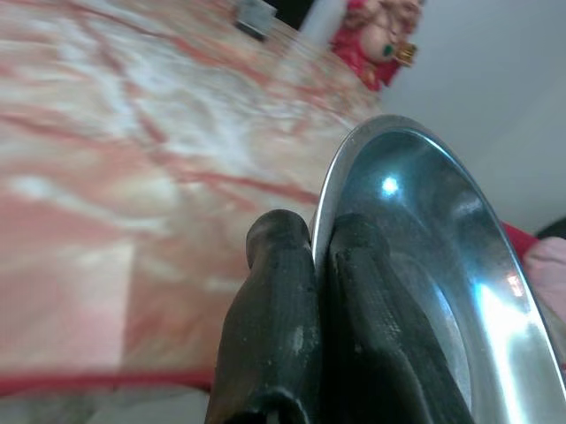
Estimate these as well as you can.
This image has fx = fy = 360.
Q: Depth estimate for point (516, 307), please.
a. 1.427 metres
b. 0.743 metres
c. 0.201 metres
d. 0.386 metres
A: c. 0.201 metres
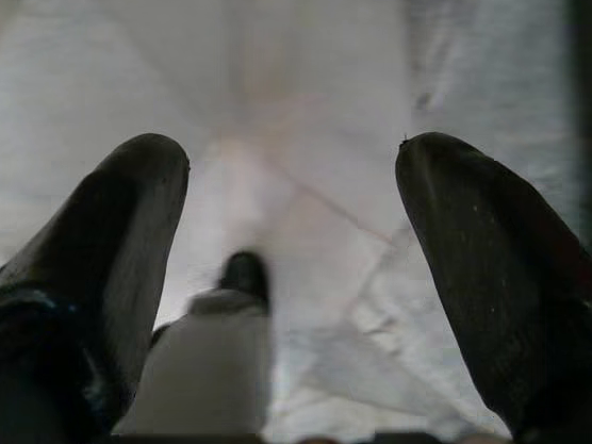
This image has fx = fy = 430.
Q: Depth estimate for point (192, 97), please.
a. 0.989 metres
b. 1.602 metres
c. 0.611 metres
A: c. 0.611 metres
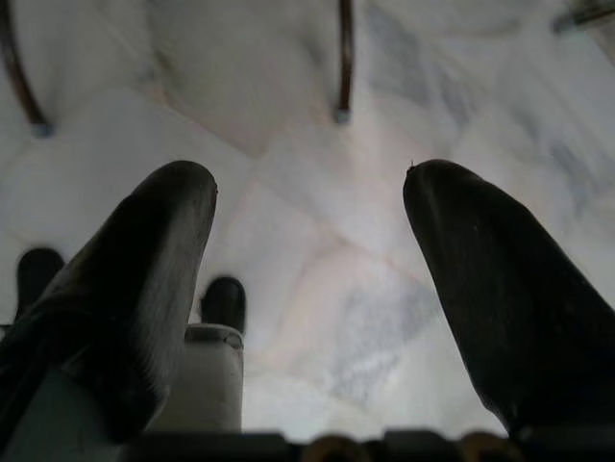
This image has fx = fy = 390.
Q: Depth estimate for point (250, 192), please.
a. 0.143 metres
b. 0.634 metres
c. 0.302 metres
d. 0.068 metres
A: b. 0.634 metres
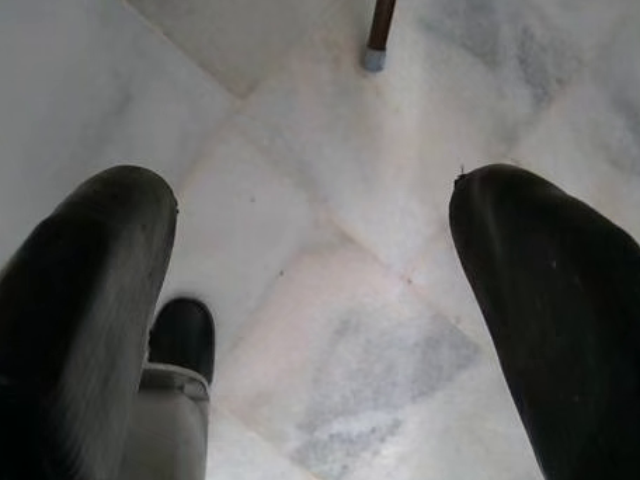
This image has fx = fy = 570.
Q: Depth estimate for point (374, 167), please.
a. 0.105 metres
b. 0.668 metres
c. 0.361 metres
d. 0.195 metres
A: b. 0.668 metres
